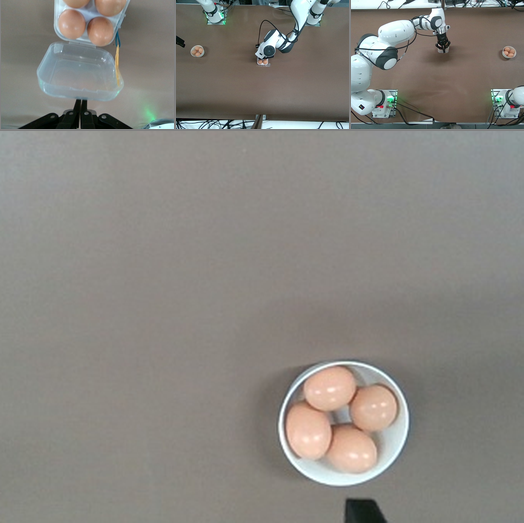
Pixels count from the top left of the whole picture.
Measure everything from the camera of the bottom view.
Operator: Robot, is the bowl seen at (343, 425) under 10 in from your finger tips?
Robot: No.
